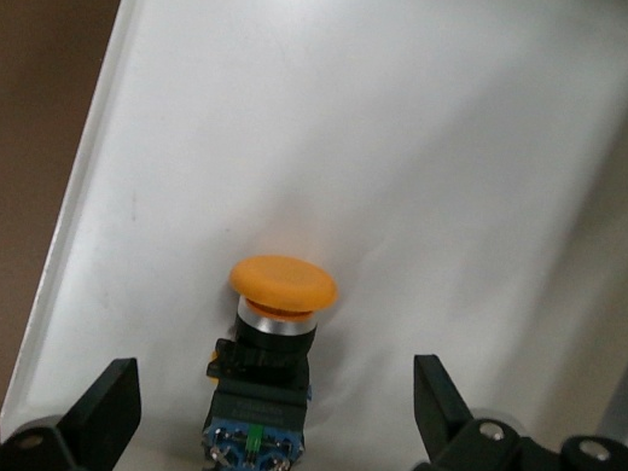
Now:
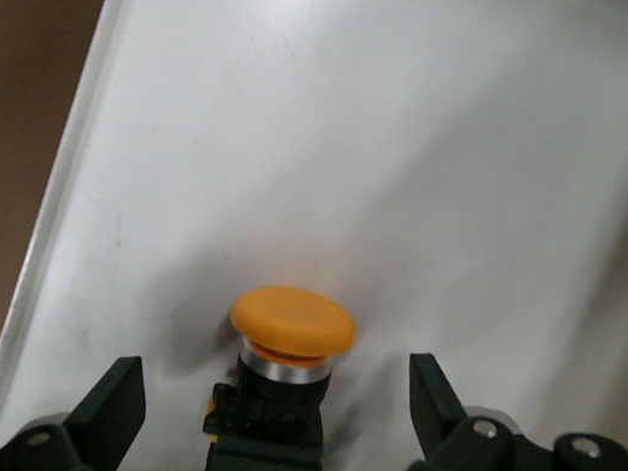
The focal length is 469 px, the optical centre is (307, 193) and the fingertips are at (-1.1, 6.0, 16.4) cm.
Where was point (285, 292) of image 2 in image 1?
[278, 260]
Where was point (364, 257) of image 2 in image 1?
[349, 231]
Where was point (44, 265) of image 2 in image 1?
[70, 236]
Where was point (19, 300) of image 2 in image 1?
[51, 265]
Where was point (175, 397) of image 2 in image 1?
[183, 349]
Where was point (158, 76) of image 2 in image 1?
[167, 71]
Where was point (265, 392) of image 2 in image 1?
[259, 342]
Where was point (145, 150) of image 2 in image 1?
[156, 136]
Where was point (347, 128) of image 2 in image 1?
[335, 120]
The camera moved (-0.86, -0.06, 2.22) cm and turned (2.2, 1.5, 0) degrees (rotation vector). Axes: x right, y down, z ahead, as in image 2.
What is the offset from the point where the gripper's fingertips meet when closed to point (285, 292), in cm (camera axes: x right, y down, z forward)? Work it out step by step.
Same point in image 1: (278, 260)
Lens distortion: small
Corrected for the turn = (278, 260) rotated by (-2.2, -1.5, 0) degrees = (265, 279)
Disparity in x = 265 − 285 = -20 px
Pixels from centre = 265 − 307 = -42 px
Depth = (focal length × move right − pixels from centre × move ahead) ÷ disparity = (469 × (-0.86) − (-42) × 2.22) ÷ (-20) = (-403.34 − (-93.24)) ÷ (-20) = -310.1 ÷ (-20) = 15.5 cm
Right of the camera = (x − centre x) × depth ÷ focal length = (285 − 307) × 15.5 ÷ 469 = -0.7 cm
Down from the camera = (y − centre y) × depth ÷ focal length = (292 − 193) × 15.5 ÷ 469 = 3.3 cm
Offset = (right, down, depth) − fingertips = (-0.7, 3.3, 15.5) − (-1.1, 6.0, 16.4) = (0.4, -2.7, -0.9) cm
Is that point where the fingertips would close? no
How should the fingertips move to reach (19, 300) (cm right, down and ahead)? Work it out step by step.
Same point in image 1: (51, 265)
Lens distortion: small
Corrected for the turn = (51, 265) rotated by (-2.2, -1.5, 0) degrees = (33, 285)
Disparity in y = 285 − 300 = -15 px
Pixels from centre = 285 − 193 = 92 px
Depth = (focal length × move down − pixels from centre × move ahead) ÷ disparity = (469 × (-0.06) − 92 × 2.22) ÷ (-15) = (-28.14 − 204.24) ÷ (-15) = -232.38 ÷ (-15) = 15.5 cm
Right of the camera = (x − centre x) × depth ÷ focal length = (19 − 307) × 15.5 ÷ 469 = -9.5 cm
Down from the camera = (y − centre y) × depth ÷ focal length = (300 − 193) × 15.5 ÷ 469 = 3.5 cm
Offset = (right, down, depth) − fingertips = (-9.5, 3.5, 15.5) − (-1.1, 6.0, 16.4) = (-8.4, -2.5, -0.9) cm
Is that point where the fingertips would close? no
